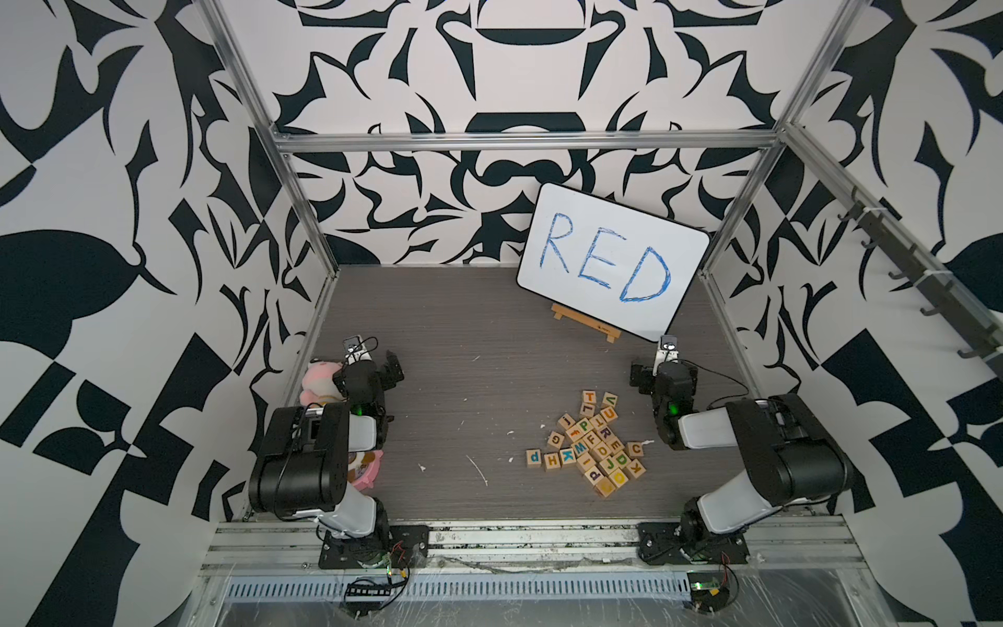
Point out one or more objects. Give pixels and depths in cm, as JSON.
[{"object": "yellow faced wooden block", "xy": [604, 487], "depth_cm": 80.3}, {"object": "wooden block letter G", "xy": [555, 441], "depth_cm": 85.9}, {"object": "wooden block letter H", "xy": [551, 460], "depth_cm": 83.5}, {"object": "wooden block letter J", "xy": [609, 464], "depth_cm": 83.2}, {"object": "aluminium base rail", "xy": [447, 546], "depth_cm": 76.8}]
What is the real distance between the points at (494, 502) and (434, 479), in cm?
13.9
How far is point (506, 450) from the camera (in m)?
0.876
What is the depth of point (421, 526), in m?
0.775
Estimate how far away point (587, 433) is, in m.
0.872
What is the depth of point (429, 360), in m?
1.026
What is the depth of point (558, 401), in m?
0.939
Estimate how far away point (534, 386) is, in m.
0.974
